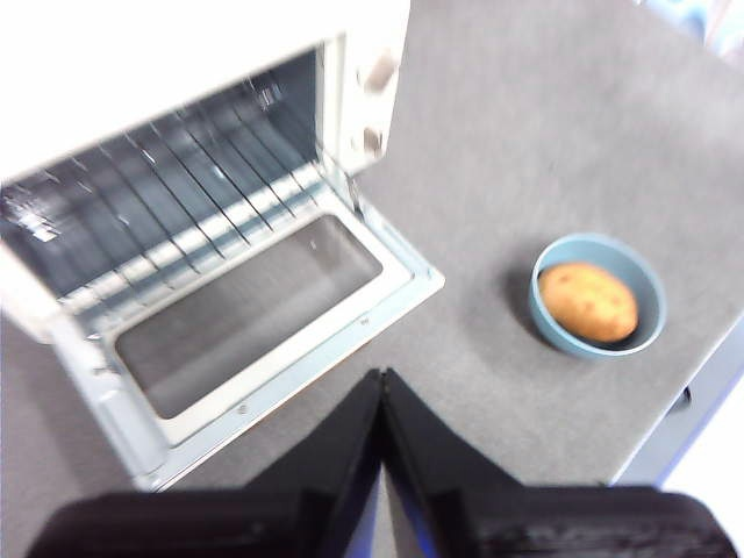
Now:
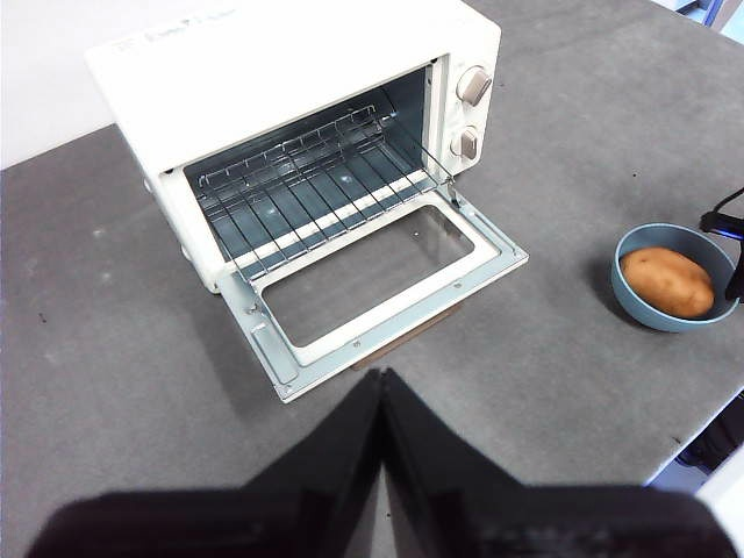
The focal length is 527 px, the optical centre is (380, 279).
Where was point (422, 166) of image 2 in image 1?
[316, 161]
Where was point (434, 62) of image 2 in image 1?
[327, 45]
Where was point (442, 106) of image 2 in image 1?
[339, 94]
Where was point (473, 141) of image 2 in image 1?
[378, 137]
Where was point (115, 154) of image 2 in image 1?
out of view
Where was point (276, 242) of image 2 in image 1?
[121, 272]
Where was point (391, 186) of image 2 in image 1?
[274, 190]
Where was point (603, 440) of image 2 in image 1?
hidden
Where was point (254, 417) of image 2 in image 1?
hidden
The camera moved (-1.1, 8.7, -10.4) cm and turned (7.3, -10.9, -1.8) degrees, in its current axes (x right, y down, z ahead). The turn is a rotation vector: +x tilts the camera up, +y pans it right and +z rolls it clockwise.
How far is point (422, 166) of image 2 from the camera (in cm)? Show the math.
Match in image 1: (316, 161)
Lens distortion: small
With the camera's turn undone = (316, 161) rotated by (-7.3, 10.9, 1.8) degrees = (420, 230)
Disparity in y = 230 - 166 = 64 px
Pixels from centre = 230 - 279 = -49 px
Depth = (focal length * move down - pixels from centre * move ahead) / disparity = (527 * 8.7 - (-49) * (-10.4)) / 64 = (4584.9 - 509.6) / 64 = 4075.3 / 64 = 63.7 cm
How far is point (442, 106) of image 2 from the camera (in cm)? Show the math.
Match in image 1: (339, 94)
Lens distortion: small
With the camera's turn undone = (339, 94) rotated by (-7.3, 10.9, 1.8) degrees = (444, 167)
Disparity in y = 167 - 106 = 61 px
Pixels from centre = 167 - 279 = -112 px
Depth = (focal length * move down - pixels from centre * move ahead) / disparity = (527 * 8.7 - (-112) * (-10.4)) / 61 = (4584.9 - 1164.8) / 61 = 3420.1 / 61 = 56.1 cm
